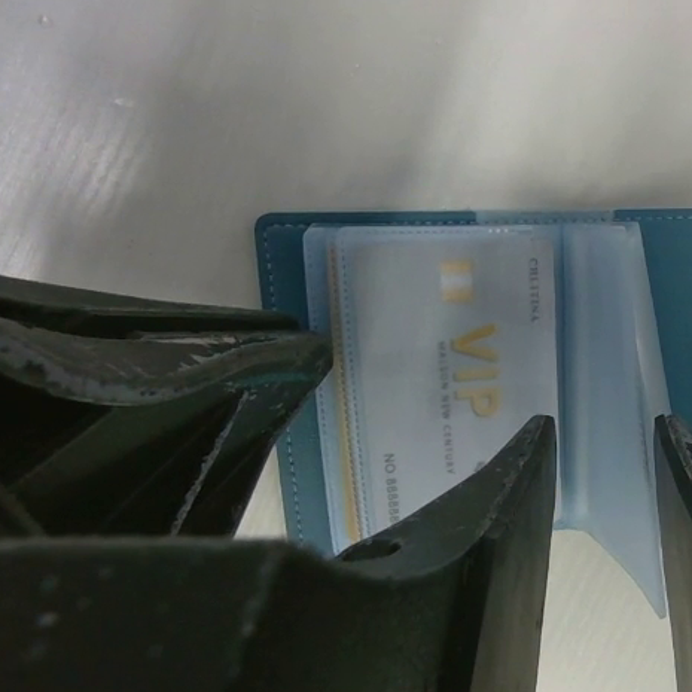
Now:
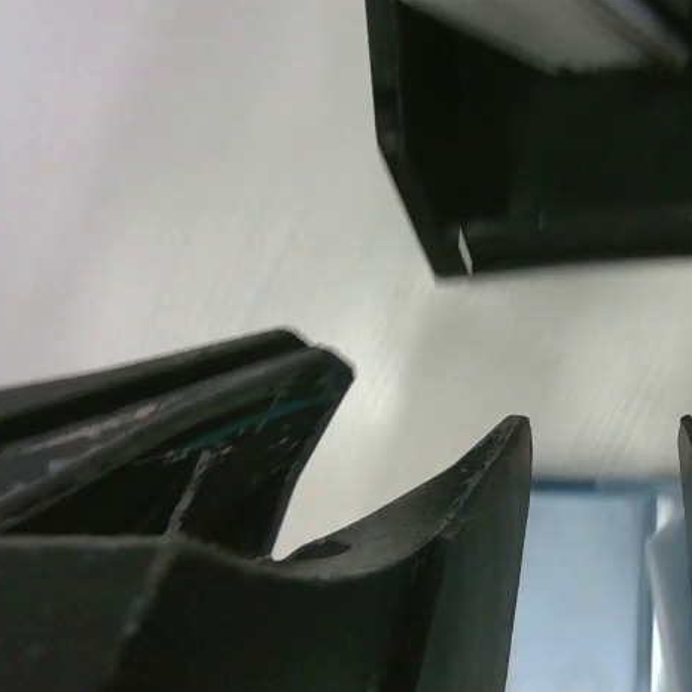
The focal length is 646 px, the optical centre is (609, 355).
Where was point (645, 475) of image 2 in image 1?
[514, 198]
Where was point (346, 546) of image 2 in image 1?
on the gripper
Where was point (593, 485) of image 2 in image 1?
[436, 216]
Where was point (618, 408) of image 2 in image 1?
[467, 92]
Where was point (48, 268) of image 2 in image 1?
out of view
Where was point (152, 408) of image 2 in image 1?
moved
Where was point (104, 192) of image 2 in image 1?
out of view
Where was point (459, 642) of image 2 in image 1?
on the gripper
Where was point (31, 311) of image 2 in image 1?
out of view
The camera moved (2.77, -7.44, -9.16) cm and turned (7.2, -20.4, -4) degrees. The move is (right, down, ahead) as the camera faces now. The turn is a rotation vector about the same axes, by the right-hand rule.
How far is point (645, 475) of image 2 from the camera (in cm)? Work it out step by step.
Same point in image 1: (514, 198)
Lens distortion: small
Without the rotation = (514, 198) rotated by (-7.2, 20.4, 4) degrees = (755, 283)
Disparity in y = 283 - 475 = -192 px
Pixels from centre = 283 - 355 = -72 px
Depth = (focal length × move down - pixels from centre × move ahead) / disparity = (646 × (-7.44) - (-72) × (-9.16)) / (-192) = (-4806.24 - 659.52) / (-192) = -5465.76 / (-192) = 28.5 cm
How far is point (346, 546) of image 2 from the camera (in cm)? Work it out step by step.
Same point in image 1: it moves with the camera, so can't triangulate
Depth ≈ 7.4 cm
